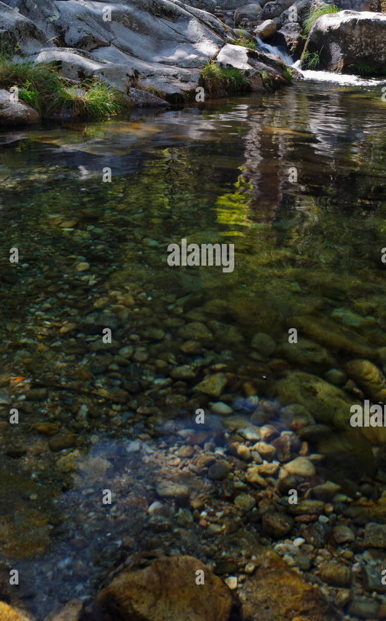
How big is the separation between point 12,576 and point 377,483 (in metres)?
1.35

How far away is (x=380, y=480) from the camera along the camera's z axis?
2.21 m

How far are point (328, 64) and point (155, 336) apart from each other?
16212mm

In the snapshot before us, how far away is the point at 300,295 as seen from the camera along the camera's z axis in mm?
3507

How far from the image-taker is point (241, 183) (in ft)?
19.0

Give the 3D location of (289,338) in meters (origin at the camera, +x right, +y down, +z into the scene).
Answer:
(0.53, 0.15, 3.09)

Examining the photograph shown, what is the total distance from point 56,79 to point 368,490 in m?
9.36

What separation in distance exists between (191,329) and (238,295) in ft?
1.68

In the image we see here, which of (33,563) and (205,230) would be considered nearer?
(33,563)

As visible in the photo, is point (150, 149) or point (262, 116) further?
point (262, 116)

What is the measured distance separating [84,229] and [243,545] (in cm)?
317

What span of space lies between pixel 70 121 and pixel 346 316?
25.5 ft

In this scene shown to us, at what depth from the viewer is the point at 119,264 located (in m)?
3.91

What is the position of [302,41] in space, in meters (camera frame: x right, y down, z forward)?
(3.58, -8.77, 17.73)

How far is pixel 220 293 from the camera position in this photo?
3.55 meters

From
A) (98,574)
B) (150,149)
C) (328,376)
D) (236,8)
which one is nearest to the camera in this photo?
(98,574)

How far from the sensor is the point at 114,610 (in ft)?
5.53

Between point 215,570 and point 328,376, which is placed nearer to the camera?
point 215,570

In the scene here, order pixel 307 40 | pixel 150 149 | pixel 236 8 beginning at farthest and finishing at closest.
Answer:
pixel 236 8
pixel 307 40
pixel 150 149

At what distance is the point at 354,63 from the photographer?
16.2m

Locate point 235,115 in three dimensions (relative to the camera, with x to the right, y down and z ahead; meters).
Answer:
(0.78, -3.56, 10.00)

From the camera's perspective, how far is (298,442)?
2.37 metres

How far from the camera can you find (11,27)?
34.0 feet
